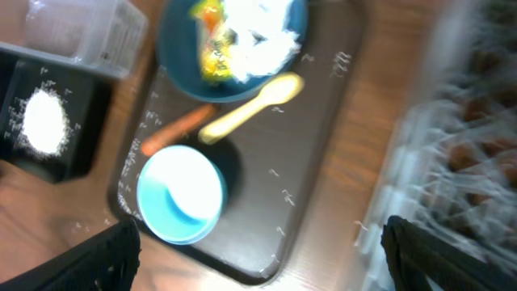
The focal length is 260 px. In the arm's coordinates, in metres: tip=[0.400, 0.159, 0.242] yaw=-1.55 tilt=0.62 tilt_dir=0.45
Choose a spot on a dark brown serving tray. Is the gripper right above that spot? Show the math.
Dark brown serving tray: pixel (266, 158)
Where the gripper would land: (313, 197)
Gap right in the image ≈ -0.060 m
Gap up in the image ≈ 0.050 m
Image right, in the arm's axes = (cos(yaw), sin(yaw)) = (cos(-1.55), sin(-1.55)) = (0.021, -1.000)
Image up, in the arm's axes = (-sin(yaw), cos(yaw)) = (1.000, 0.021)
Move = gap right × image right + gap up × image up = -0.060 × (0.021, -1.000) + 0.050 × (1.000, 0.021) = (0.049, 0.061) m
Goal = tip + move = (0.400, 0.159) + (0.049, 0.061) = (0.449, 0.220) m
Distance to move = √(0.049² + 0.061²) = 0.078 m
Lined up (within 0.02 m)? 0.078 ≥ 0.02, so no
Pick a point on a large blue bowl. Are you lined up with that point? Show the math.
Large blue bowl: pixel (176, 47)
Where the gripper would land: (313, 197)
Gap right in the image ≈ -0.186 m
Gap up in the image ≈ 0.209 m
Image right, in the arm's axes = (cos(yaw), sin(yaw)) = (cos(-1.55), sin(-1.55)) = (0.021, -1.000)
Image up, in the arm's axes = (-sin(yaw), cos(yaw)) = (1.000, 0.021)
Move = gap right × image right + gap up × image up = -0.186 × (0.021, -1.000) + 0.209 × (1.000, 0.021) = (0.205, 0.190) m
Goal = tip + move = (0.400, 0.159) + (0.205, 0.190) = (0.605, 0.349) m
Distance to move = √(0.205² + 0.190²) = 0.280 m
Lined up (within 0.02 m)? 0.280 ≥ 0.02, so no
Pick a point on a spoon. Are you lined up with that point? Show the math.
Spoon: pixel (284, 87)
Where the gripper would land: (313, 197)
Gap right in the image ≈ -0.033 m
Gap up in the image ≈ 0.141 m
Image right, in the arm's axes = (cos(yaw), sin(yaw)) = (cos(-1.55), sin(-1.55)) = (0.021, -1.000)
Image up, in the arm's axes = (-sin(yaw), cos(yaw)) = (1.000, 0.021)
Move = gap right × image right + gap up × image up = -0.033 × (0.021, -1.000) + 0.141 × (1.000, 0.021) = (0.140, 0.036) m
Goal = tip + move = (0.400, 0.159) + (0.140, 0.036) = (0.540, 0.195) m
Distance to move = √(0.140² + 0.036²) = 0.145 m
Lined up (within 0.02 m)? 0.145 ≥ 0.02, so no
